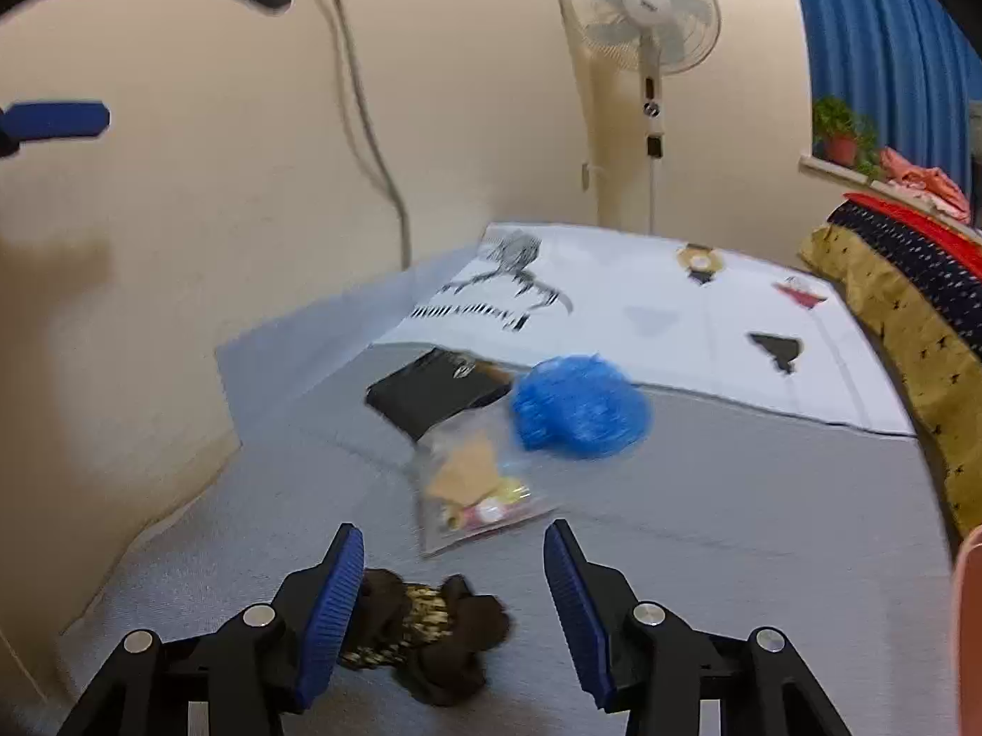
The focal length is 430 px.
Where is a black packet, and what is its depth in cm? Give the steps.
Location: (436, 390)
Opposite edges: (383, 417), (487, 362)
Apparent span = √((487 − 383)² + (417 − 362)²) = 118 px
Physical span ≈ 8.5 cm
Depth = focal length × physical span ÷ apparent span = 430 × 8.5 ÷ 118 = 31.0 cm
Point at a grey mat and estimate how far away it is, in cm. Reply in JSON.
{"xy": [699, 502], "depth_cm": 19.9}
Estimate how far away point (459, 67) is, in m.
0.40
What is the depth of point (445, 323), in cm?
38.1
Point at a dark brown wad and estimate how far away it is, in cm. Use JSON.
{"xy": [429, 629], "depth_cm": 14.3}
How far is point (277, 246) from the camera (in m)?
0.27
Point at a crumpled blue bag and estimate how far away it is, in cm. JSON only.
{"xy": [583, 407], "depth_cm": 24.5}
